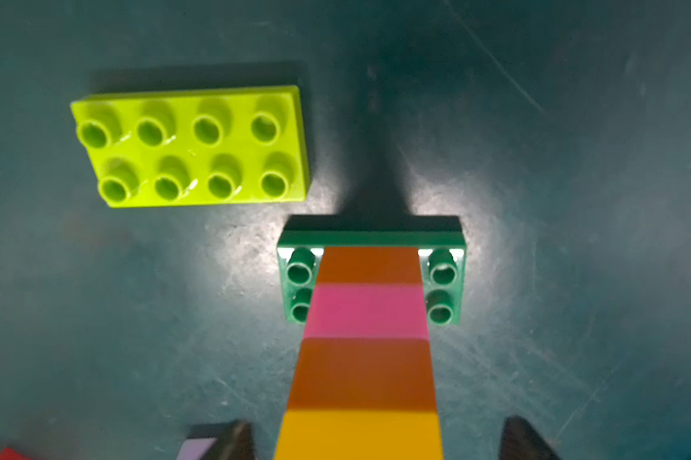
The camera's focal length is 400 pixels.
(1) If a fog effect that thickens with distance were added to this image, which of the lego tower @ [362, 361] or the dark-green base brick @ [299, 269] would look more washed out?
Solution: the dark-green base brick
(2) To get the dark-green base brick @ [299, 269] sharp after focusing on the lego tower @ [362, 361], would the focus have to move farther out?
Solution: yes
